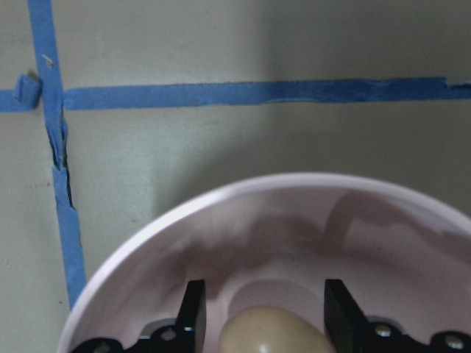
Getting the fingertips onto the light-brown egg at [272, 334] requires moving 0.003 m right, 0.009 m down and 0.014 m back.
